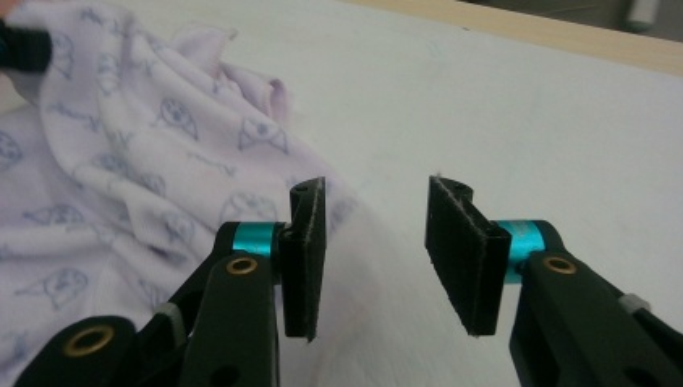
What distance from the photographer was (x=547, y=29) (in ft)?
0.969

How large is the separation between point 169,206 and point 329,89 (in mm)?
142

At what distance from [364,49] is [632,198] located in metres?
0.207

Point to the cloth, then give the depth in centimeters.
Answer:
(120, 162), 19.2 centimeters

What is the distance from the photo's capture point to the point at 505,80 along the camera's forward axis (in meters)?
0.251

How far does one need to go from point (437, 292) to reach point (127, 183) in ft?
0.558

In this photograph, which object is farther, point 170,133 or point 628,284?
point 170,133

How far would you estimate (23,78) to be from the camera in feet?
0.657

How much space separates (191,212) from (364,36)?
0.208 m

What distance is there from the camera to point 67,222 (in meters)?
0.187

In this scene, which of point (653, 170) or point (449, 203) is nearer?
point (449, 203)

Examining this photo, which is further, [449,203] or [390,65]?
[390,65]

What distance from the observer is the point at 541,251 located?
0.239 ft

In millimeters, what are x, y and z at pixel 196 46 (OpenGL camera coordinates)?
(-99, 101, -240)

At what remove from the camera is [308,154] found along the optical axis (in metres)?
0.199

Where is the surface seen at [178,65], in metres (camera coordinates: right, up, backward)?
(-0.098, 0.077, -0.211)

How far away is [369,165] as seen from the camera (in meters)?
0.219

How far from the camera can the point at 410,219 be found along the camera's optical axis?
196 mm
